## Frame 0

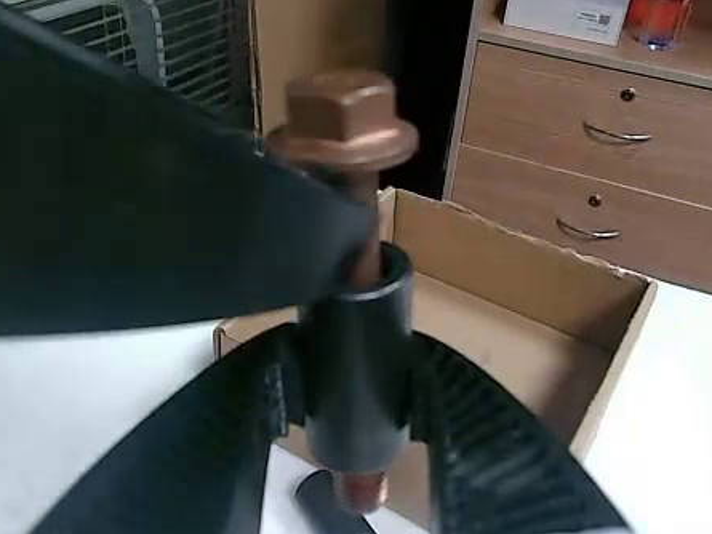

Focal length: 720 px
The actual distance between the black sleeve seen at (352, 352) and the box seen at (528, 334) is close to 0.288 metres.
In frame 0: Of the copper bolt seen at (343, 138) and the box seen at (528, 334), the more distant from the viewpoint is the box.
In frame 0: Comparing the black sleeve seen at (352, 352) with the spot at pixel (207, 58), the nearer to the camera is the black sleeve seen at (352, 352).
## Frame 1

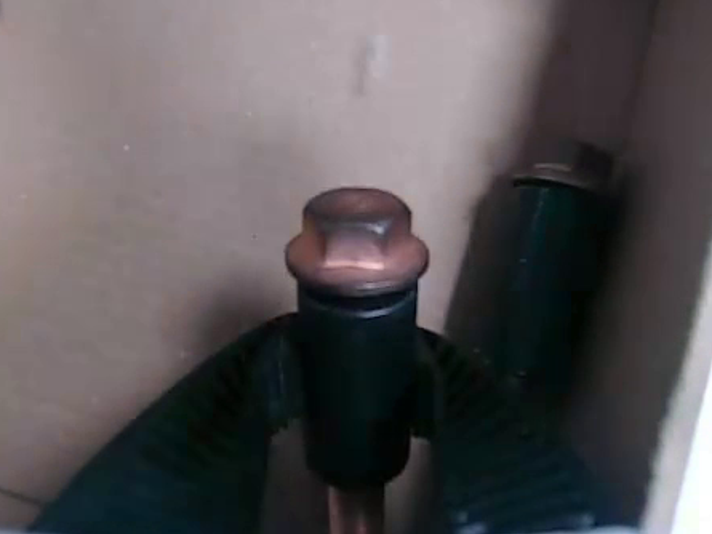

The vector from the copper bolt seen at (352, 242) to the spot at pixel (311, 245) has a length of 0.007 metres.
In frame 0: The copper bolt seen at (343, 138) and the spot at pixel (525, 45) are 1.097 metres apart.
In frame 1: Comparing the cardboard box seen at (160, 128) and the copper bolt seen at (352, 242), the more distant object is the cardboard box.
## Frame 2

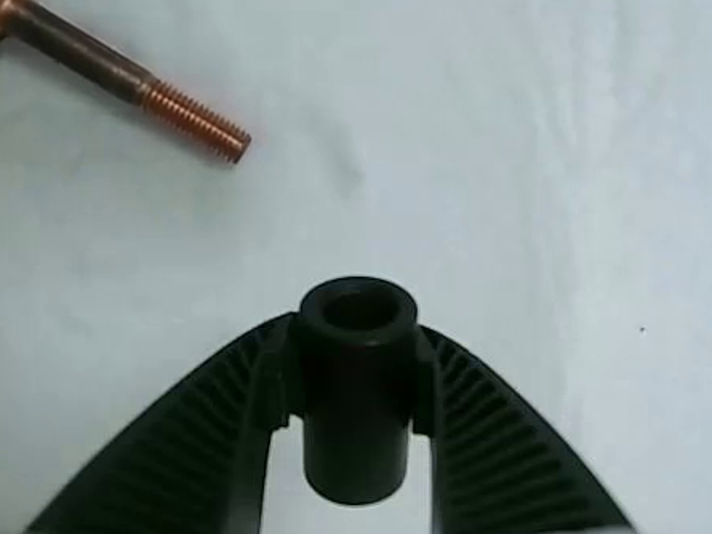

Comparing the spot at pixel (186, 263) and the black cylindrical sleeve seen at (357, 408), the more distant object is the spot at pixel (186, 263).
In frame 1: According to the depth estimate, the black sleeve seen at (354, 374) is 0.118 metres from the camera.
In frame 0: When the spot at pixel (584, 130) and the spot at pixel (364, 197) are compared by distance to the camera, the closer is the spot at pixel (364, 197).
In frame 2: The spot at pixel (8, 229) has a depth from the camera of 0.199 metres.
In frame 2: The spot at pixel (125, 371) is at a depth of 0.207 metres.
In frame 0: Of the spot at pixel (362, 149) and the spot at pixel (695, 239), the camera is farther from the spot at pixel (695, 239).
